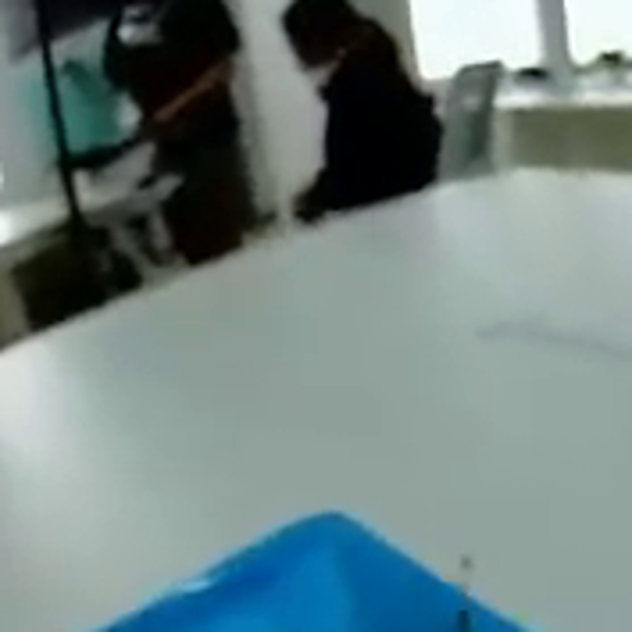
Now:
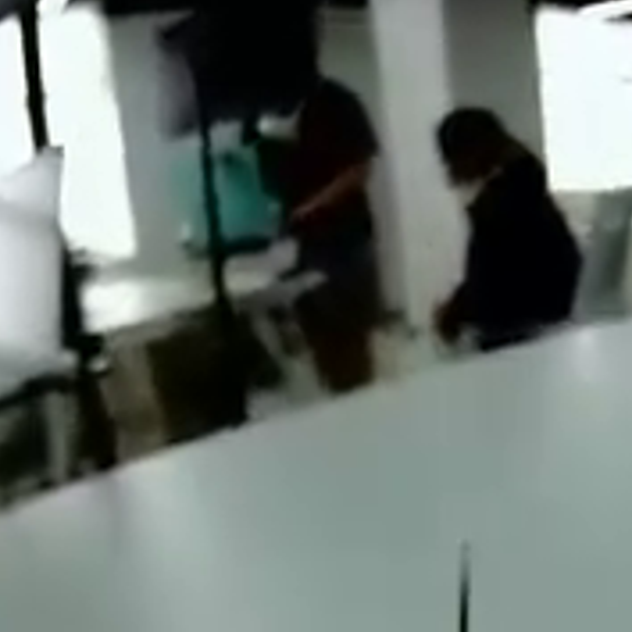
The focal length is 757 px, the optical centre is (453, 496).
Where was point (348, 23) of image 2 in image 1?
out of view
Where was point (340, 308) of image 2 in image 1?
[205, 213]
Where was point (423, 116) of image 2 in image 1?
[274, 6]
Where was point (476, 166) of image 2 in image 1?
[327, 47]
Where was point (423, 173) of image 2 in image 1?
[276, 62]
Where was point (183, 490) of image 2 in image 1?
[4, 392]
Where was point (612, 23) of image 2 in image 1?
out of view
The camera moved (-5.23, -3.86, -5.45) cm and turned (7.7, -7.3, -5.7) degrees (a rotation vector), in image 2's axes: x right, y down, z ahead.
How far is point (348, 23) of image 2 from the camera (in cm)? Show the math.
In image 1: out of view, so can't triangulate
Estimated depth ≈ 392.9 cm
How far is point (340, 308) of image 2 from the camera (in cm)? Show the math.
In image 1: (205, 213)
Lens distortion: too large to triangulate
Estimated depth ≈ 245.5 cm
